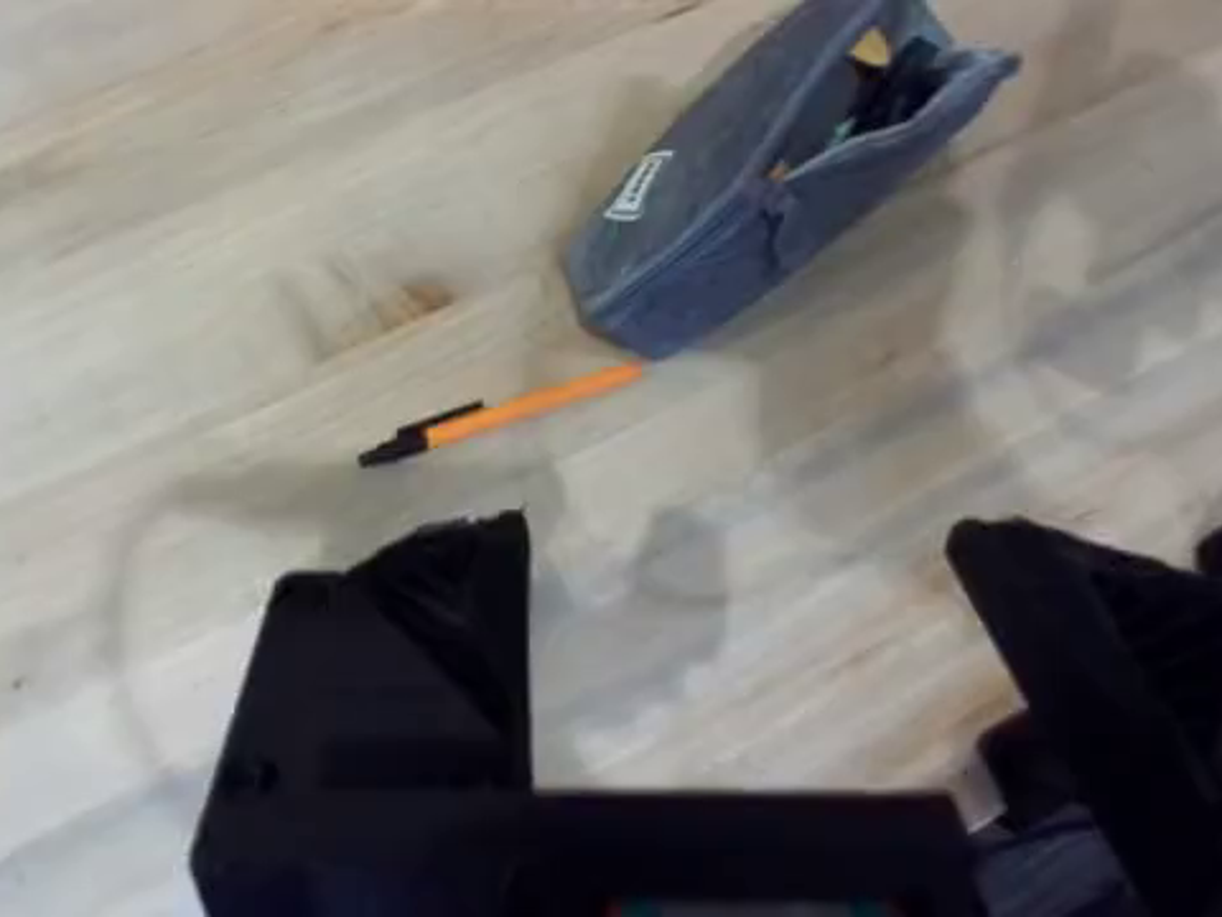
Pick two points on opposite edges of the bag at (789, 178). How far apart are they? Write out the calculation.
Physical size ≈ 8.7 cm
Endpoints: (711, 90), (837, 233)
Size in the image = √((837 − 711)² + (233 − 90)²) = 191 px
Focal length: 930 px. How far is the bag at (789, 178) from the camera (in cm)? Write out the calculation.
Depth = focal length × physical size / size in the image = 930 × 8.7 / 191 = 42.4 cm
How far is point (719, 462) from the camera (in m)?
0.47
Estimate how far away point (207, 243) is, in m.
0.43
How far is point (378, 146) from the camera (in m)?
0.45
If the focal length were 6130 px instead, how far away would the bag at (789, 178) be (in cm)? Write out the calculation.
Depth = focal length × physical size / size in the image = 6130 × 8.7 / 191 = 279.2 cm
